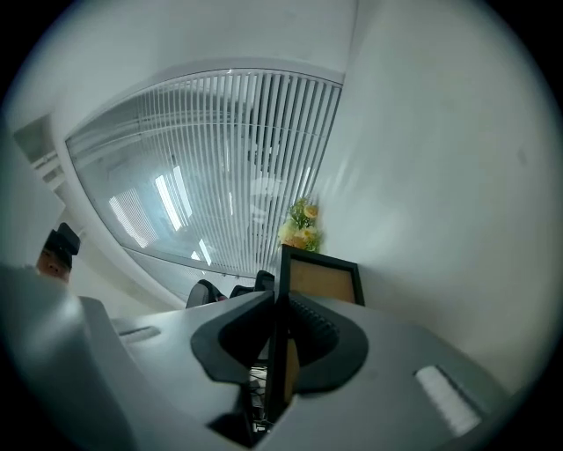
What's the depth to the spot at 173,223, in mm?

The camera is 631 mm from the spot at 173,223.

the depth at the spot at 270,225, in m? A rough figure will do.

Roughly 0.62 m from the viewpoint.

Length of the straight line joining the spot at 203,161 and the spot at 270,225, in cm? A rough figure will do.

That's roughly 39 cm.

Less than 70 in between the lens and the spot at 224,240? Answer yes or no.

Yes.

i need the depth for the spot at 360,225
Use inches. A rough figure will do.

Somewhere near 7 in.

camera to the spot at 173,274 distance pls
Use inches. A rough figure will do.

Around 43 in.

